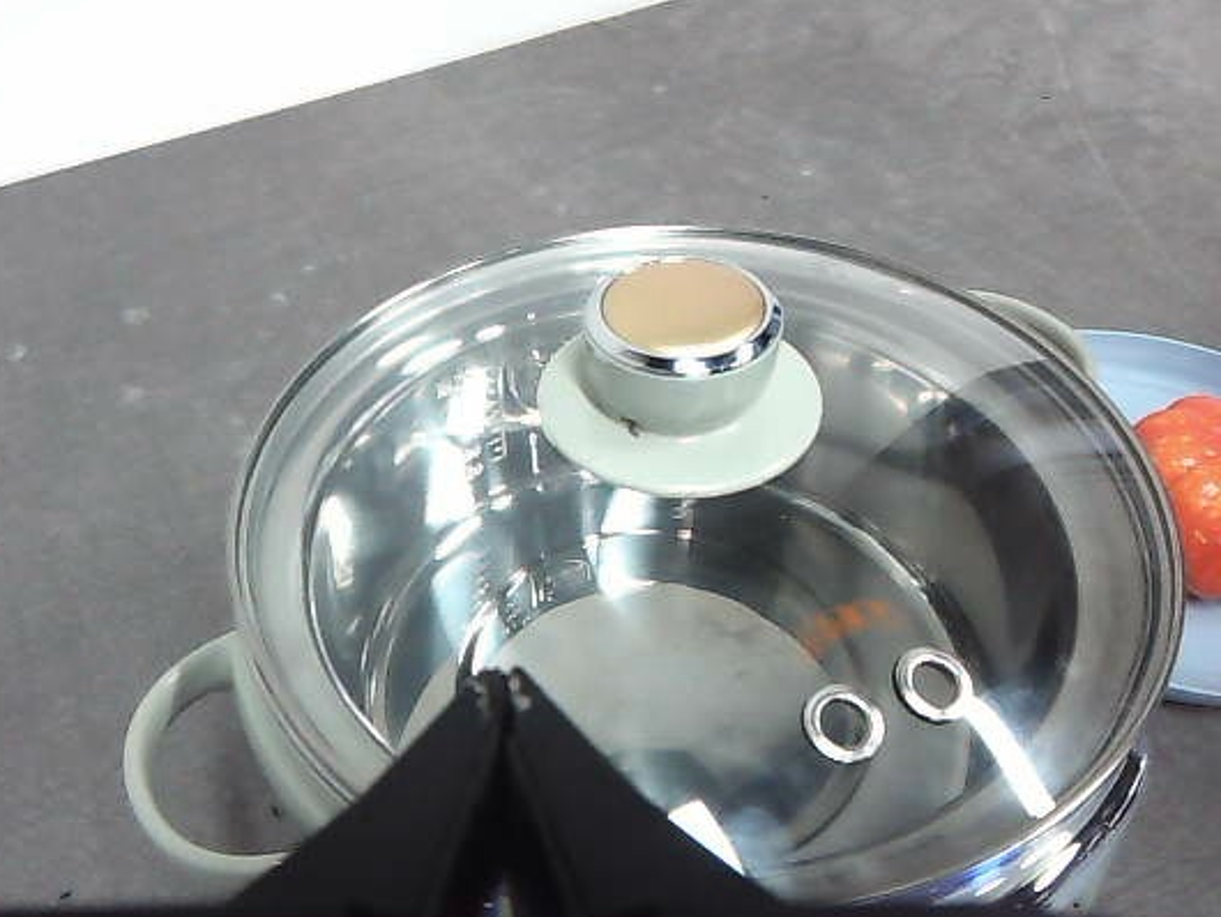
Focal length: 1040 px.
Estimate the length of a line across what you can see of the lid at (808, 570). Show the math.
Real span ≈ 23.3 cm
Endpoints: (258, 446), (1170, 652)
Span in the image = √((1170 - 258)² + (652 - 446)²) = 935 px
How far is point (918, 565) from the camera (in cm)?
31.7
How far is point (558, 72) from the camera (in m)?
0.76
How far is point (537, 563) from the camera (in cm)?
35.7
